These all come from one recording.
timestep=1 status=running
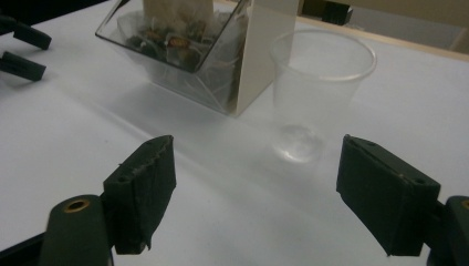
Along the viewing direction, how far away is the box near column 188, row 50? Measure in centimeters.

Approximately 22 centimetres

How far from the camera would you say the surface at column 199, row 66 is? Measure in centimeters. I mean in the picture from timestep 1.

Approximately 18 centimetres

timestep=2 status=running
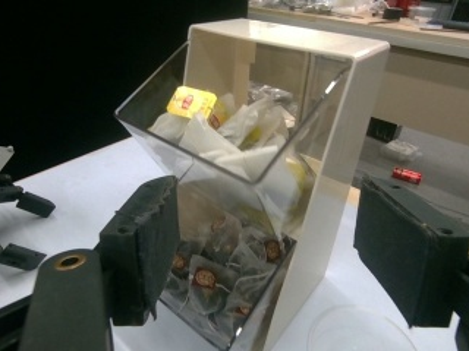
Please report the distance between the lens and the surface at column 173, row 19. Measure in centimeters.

Approximately 120 centimetres

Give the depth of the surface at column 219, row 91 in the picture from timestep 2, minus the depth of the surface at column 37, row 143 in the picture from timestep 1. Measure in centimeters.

6 centimetres

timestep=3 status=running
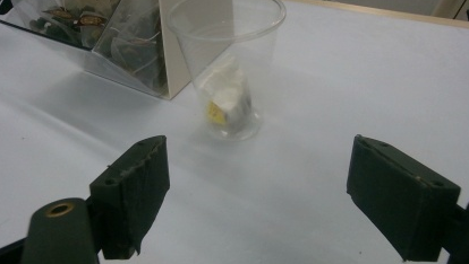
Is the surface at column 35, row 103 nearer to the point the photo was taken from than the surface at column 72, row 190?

No

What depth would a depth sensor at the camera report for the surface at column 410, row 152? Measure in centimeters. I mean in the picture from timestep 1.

Approximately 22 centimetres

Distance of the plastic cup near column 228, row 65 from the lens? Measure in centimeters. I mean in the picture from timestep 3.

Approximately 14 centimetres

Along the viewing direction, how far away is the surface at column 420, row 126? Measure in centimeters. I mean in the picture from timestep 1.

Approximately 24 centimetres

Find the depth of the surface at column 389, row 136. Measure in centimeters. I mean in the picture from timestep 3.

Approximately 20 centimetres

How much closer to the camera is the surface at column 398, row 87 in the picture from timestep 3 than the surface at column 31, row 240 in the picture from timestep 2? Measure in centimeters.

16 centimetres

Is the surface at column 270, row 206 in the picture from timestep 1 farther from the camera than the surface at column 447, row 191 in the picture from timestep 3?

Yes

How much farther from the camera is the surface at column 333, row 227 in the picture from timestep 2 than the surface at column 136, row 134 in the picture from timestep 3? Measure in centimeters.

9 centimetres

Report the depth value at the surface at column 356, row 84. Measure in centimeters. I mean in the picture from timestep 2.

Approximately 20 centimetres

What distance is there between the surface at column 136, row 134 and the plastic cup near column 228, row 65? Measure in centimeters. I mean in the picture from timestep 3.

Approximately 11 centimetres

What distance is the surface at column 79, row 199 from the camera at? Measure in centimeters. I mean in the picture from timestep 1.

Approximately 6 centimetres

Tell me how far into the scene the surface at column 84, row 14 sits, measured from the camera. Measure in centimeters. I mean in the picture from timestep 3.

Approximately 22 centimetres

